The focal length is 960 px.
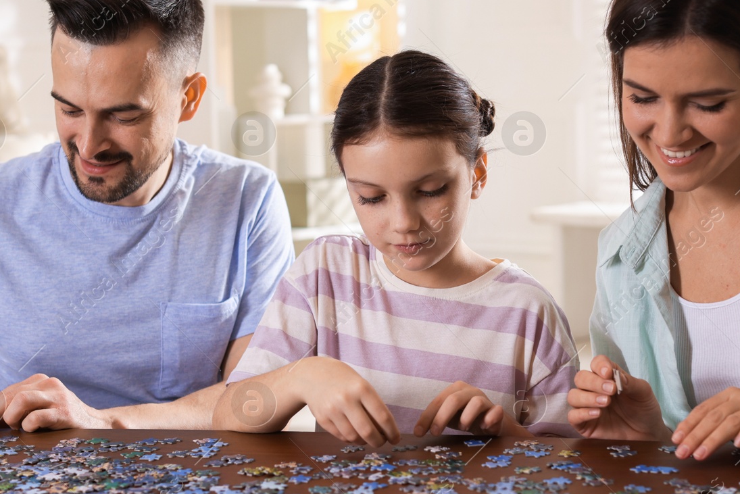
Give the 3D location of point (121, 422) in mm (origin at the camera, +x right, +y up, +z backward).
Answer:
(-533, -377, -2073)

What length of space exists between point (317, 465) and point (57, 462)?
0.42 m

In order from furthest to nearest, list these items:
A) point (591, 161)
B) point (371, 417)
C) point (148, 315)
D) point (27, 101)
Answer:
point (591, 161)
point (27, 101)
point (148, 315)
point (371, 417)

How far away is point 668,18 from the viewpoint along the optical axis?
1747 millimetres

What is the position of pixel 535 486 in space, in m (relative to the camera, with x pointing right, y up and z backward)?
(0.24, -0.34, -1.37)

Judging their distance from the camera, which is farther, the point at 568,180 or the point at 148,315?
the point at 568,180

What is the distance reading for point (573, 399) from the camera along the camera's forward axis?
1.67 m

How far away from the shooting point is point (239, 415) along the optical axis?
1773 mm

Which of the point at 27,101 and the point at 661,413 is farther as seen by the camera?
the point at 27,101

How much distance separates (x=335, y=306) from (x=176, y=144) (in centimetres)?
78

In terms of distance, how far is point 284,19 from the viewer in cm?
533

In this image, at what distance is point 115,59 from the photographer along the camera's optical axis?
217 cm

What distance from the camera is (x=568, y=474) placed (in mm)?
1429

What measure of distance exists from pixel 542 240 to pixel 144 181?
3673 millimetres

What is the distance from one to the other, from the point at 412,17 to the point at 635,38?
4343mm

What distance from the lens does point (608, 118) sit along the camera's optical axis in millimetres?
5582

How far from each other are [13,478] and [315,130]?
13.4 feet

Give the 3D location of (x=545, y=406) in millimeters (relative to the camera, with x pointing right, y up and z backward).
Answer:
(351, -319, -1916)

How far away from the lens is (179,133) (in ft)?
16.4

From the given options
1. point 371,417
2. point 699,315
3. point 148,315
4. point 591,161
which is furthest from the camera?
point 591,161

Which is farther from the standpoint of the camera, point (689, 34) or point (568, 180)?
point (568, 180)

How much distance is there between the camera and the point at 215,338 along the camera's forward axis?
94.4 inches

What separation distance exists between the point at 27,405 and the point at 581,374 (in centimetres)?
101
